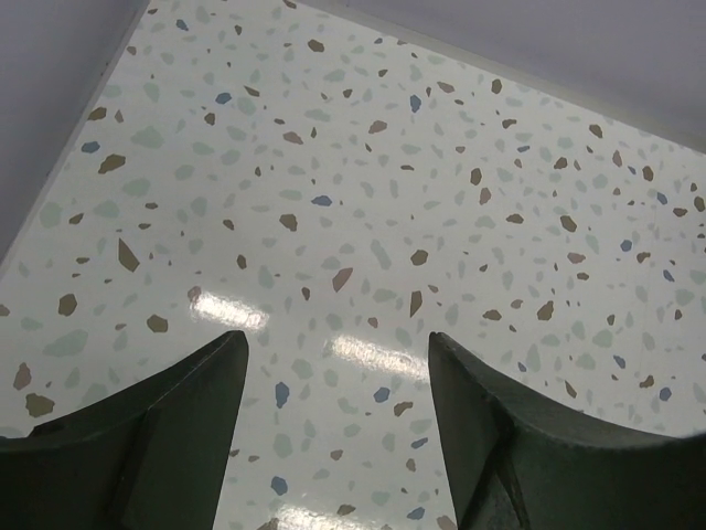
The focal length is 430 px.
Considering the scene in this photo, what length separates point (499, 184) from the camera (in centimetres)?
45.9

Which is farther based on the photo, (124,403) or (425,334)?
(425,334)

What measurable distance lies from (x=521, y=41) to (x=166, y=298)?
46.4 cm

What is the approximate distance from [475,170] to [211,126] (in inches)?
10.82

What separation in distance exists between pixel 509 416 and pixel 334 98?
42.9cm

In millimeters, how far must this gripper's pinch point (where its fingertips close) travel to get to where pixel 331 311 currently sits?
251

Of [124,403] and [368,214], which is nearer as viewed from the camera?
[124,403]

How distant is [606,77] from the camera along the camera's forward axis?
49.3cm

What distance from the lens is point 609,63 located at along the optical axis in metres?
0.48

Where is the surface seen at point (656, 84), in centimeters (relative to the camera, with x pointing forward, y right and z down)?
(48.4, 33.8, -21.0)

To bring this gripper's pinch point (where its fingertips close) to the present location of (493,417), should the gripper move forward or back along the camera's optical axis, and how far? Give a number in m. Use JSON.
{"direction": "back", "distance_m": 0.067}

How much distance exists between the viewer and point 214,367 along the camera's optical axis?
114 millimetres

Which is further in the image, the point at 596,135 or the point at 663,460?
the point at 596,135

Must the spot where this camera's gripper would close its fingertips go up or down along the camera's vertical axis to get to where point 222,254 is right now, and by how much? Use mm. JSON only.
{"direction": "up", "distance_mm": 37}

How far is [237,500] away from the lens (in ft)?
1.15

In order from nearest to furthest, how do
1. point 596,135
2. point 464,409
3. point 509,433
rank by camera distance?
point 509,433 → point 464,409 → point 596,135

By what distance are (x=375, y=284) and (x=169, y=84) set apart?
285mm

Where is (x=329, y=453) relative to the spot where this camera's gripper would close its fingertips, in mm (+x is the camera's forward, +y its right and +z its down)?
(221, -18, 135)

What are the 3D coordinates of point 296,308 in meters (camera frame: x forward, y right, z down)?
(0.393, -0.058, 0.036)

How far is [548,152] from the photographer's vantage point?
47.8 centimetres

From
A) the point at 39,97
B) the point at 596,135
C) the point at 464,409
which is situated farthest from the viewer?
the point at 596,135

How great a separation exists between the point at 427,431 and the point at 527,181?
0.28m

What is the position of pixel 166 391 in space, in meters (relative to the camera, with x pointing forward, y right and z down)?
(0.092, -0.042, 0.026)

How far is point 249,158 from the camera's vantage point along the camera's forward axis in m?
0.42

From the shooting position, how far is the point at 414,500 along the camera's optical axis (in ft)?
1.22

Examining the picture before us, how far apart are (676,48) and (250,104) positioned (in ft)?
1.45

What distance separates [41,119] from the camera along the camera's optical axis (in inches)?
15.13
